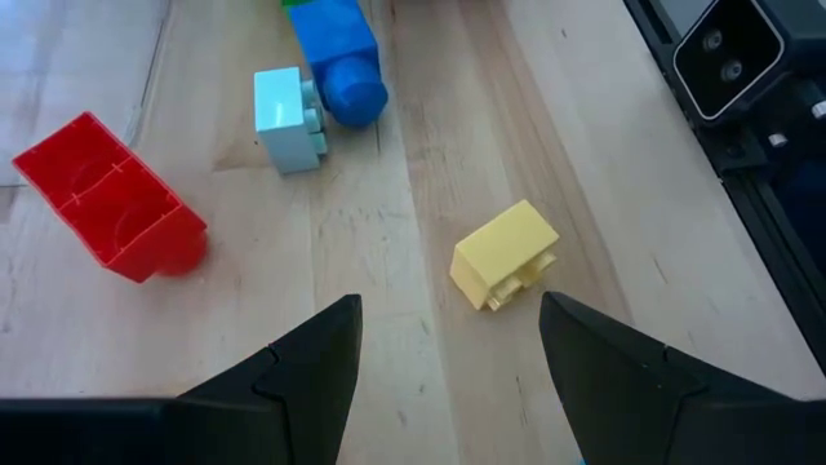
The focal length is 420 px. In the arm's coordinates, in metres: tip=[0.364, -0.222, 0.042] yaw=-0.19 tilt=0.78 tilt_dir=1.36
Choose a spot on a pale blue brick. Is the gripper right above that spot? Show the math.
Pale blue brick: pixel (287, 116)
Where the gripper would land: (440, 347)
Offset right in the picture ≈ -0.062 m
Offset up in the picture ≈ 0.084 m
Picture right, in the arm's axes = (cos(yaw), sin(yaw)) = (cos(-0.19), sin(-0.19)) = (0.982, -0.189)
Picture up, in the arm's axes = (-sin(yaw), cos(yaw)) = (0.189, 0.982)
Move = offset right * picture right + offset up * picture up = -0.062 * (0.982, -0.189) + 0.084 * (0.189, 0.982) = (-0.045, 0.094) m
Goal = tip + move = (0.364, -0.222) + (-0.045, 0.094) = (0.319, -0.128) m
Distance to move = sqrt((-0.045)^2 + 0.094^2) = 0.104 m
Lined up (within 0.02 m)? 0.104 >= 0.02, so no
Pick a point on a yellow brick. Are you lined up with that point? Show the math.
Yellow brick: pixel (502, 252)
Where the gripper would land: (440, 347)
Offset right in the picture ≈ 0.019 m
Offset up in the picture ≈ 0.025 m
Picture right, in the arm's axes = (cos(yaw), sin(yaw)) = (cos(-0.19), sin(-0.19)) = (0.982, -0.189)
Picture up, in the arm's axes = (-sin(yaw), cos(yaw)) = (0.189, 0.982)
Move = offset right * picture right + offset up * picture up = 0.019 * (0.982, -0.189) + 0.025 * (0.189, 0.982) = (0.023, 0.021) m
Goal = tip + move = (0.364, -0.222) + (0.023, 0.021) = (0.387, -0.201) m
Distance to move = sqrt(0.023^2 + 0.021^2) = 0.031 m
Lined up (within 0.02 m)? 0.031 >= 0.02, so no
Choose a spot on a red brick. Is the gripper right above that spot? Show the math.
Red brick: pixel (111, 194)
Where the gripper would land: (440, 347)
Offset right in the picture ≈ -0.120 m
Offset up in the picture ≈ 0.047 m
Picture right, in the arm's axes = (cos(yaw), sin(yaw)) = (cos(-0.19), sin(-0.19)) = (0.982, -0.189)
Picture up, in the arm's axes = (-sin(yaw), cos(yaw)) = (0.189, 0.982)
Move = offset right * picture right + offset up * picture up = -0.120 * (0.982, -0.189) + 0.047 * (0.189, 0.982) = (-0.109, 0.069) m
Goal = tip + move = (0.364, -0.222) + (-0.109, 0.069) = (0.255, -0.153) m
Distance to move = sqrt((-0.109)^2 + 0.069^2) = 0.129 m
Lined up (within 0.02 m)? 0.129 >= 0.02, so no
